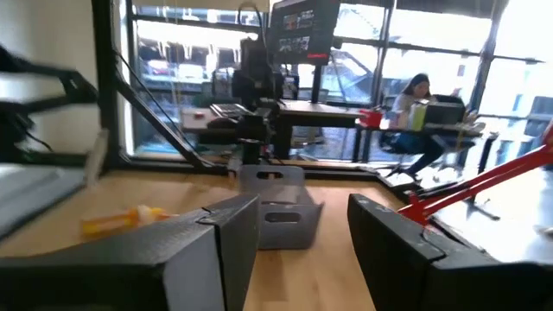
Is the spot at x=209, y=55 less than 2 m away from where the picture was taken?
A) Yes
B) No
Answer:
B) No
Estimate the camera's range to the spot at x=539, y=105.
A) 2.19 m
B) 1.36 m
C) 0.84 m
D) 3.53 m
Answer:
D) 3.53 m
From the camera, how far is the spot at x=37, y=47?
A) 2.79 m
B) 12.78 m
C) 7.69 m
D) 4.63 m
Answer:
A) 2.79 m
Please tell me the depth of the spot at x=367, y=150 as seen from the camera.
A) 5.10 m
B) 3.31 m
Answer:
B) 3.31 m
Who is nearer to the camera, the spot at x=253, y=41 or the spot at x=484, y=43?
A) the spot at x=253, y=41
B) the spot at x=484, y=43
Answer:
A) the spot at x=253, y=41
